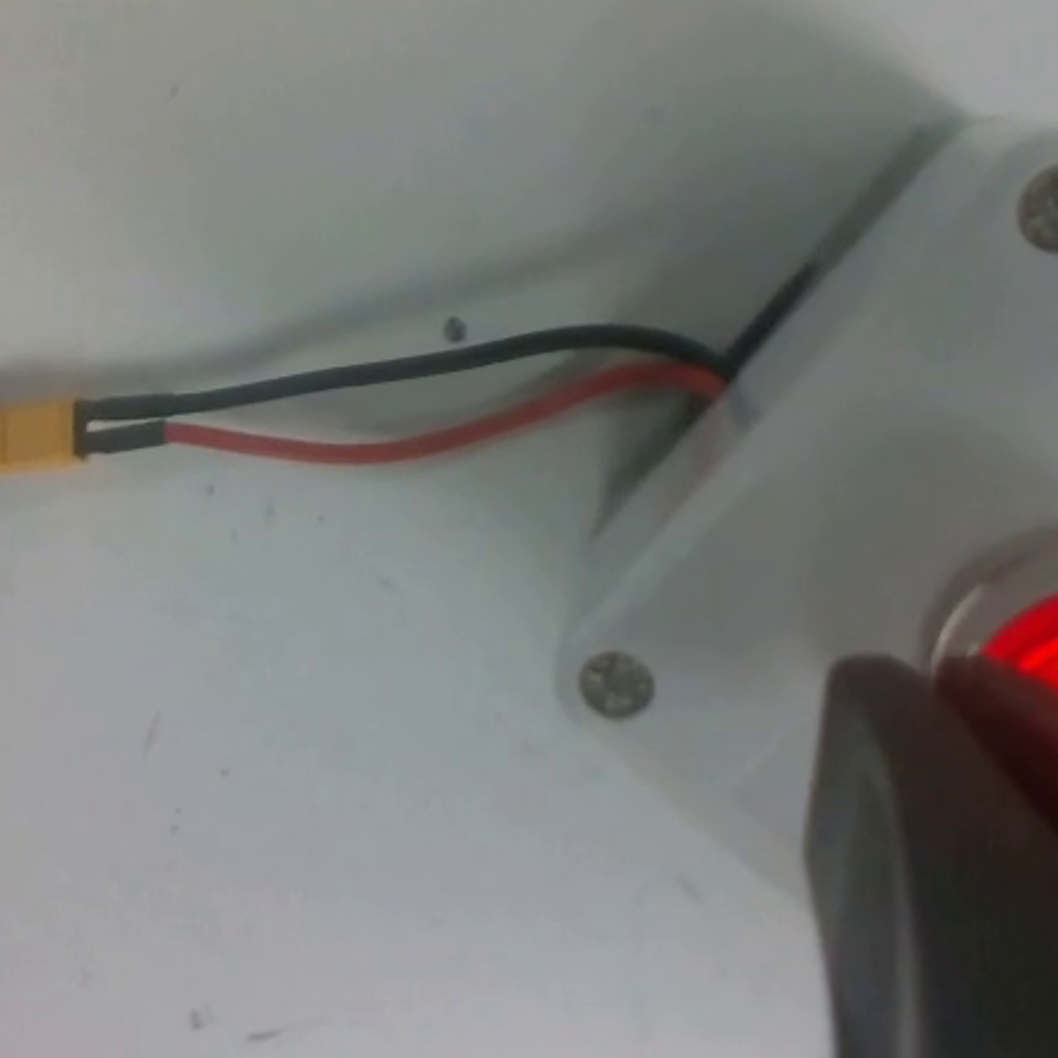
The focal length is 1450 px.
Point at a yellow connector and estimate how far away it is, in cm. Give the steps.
Pixel: (29, 437)
Opposite edges: (24, 404), (32, 471)
Apparent size = sqrt((32 - 24)**2 + (471 - 404)**2) = 67 px
Real size ~ 1.0 cm
Depth = focal length * real size / apparent size = 1450 * 1.0 / 67 = 21.6 cm
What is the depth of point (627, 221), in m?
0.195
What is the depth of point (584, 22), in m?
0.189
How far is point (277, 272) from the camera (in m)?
0.207
